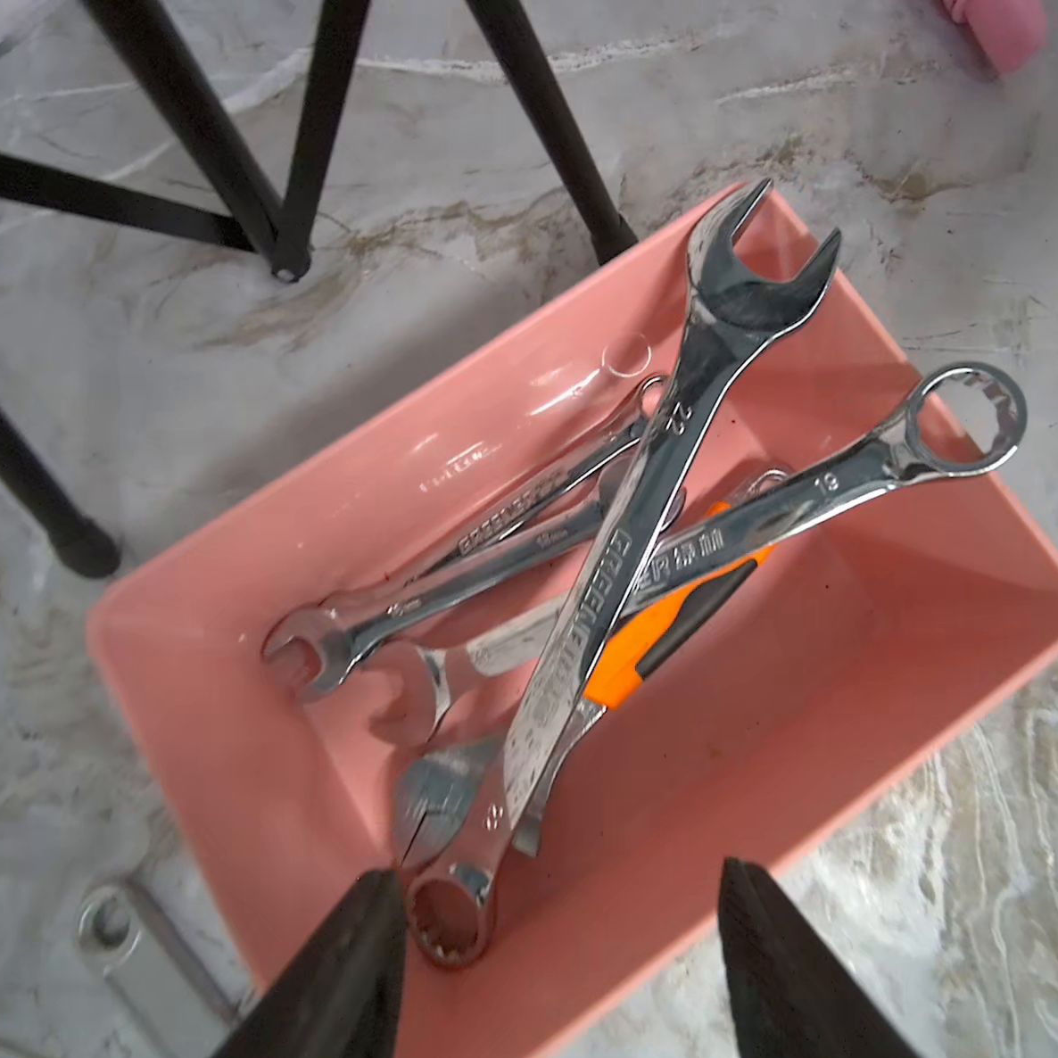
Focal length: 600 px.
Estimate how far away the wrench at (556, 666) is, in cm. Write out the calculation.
True size ~ 23.0 cm
Edges: (418, 942), (753, 273)
Apparent size = sqrt((753 - 418)**2 + (942 - 273)**2) = 748 px
Distance from the camera = focal length * true size / apparent size = 600 * 23.0 / 748 = 18.4 cm
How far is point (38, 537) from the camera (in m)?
0.249
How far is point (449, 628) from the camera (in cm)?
24.0
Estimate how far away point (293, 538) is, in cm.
18.6
